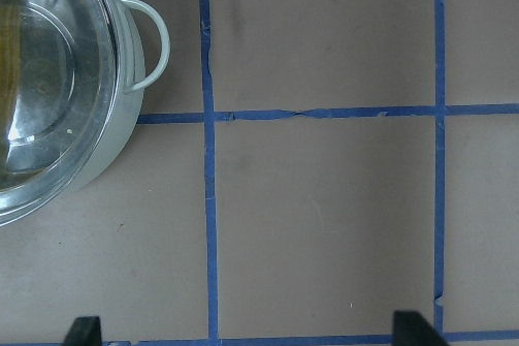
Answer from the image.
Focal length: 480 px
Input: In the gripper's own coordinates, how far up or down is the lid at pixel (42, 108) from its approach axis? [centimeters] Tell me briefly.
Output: 7.1 centimetres up relative to the gripper axis.
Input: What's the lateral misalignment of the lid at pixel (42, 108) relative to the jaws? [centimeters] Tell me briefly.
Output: About 16.5 centimetres to the left, I think.
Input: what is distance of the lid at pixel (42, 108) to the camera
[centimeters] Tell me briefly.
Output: 43.7 centimetres from the camera.
